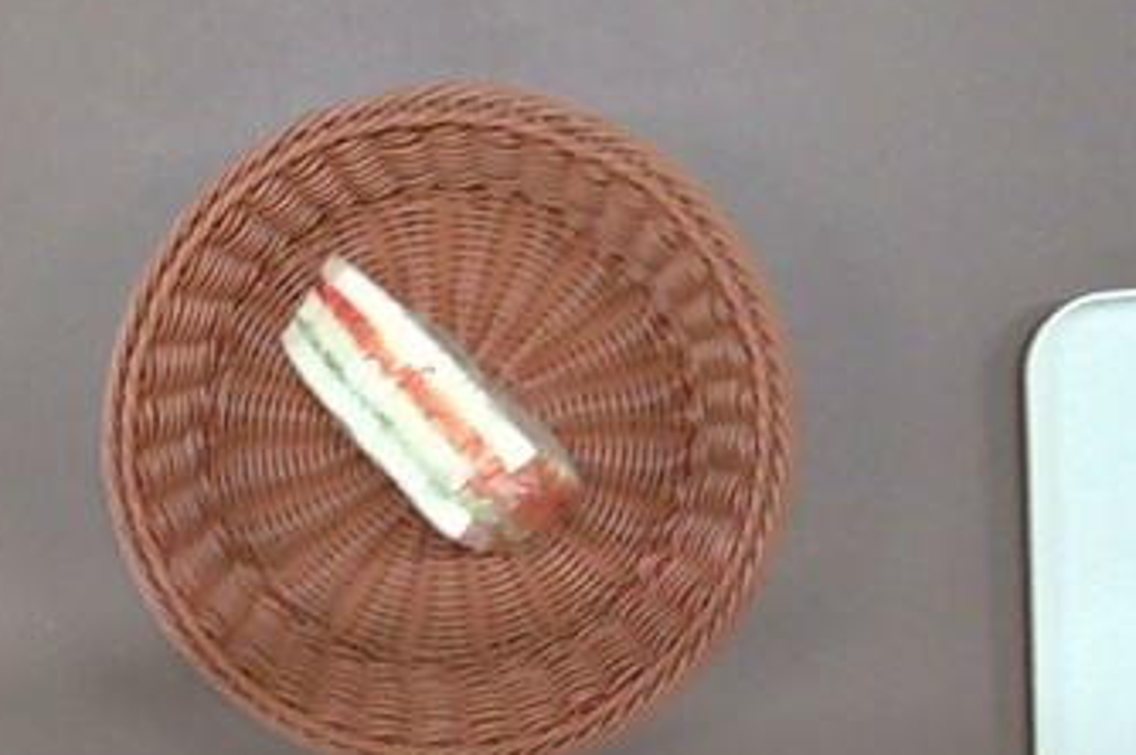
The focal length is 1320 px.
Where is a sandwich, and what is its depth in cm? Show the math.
Pixel: (426, 406)
Endpoints: (375, 461), (465, 363)
Size in pixels = √((465 - 375)² + (461 - 363)²) = 133 px
True size ≈ 5.1 cm
Depth = focal length · true size / size in pixels = 1320 · 5.1 / 133 = 50.6 cm
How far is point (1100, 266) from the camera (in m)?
0.60
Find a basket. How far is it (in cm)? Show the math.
Pixel: (215, 532)
Endpoints: (205, 675), (691, 189)
Size in pixels = √((691 - 205)² + (675 - 189)²) = 687 px
True size ≈ 29.3 cm
Depth = focal length · true size / size in pixels = 1320 · 29.3 / 687 = 56.3 cm
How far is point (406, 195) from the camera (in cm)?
58.4
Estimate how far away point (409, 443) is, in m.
0.51
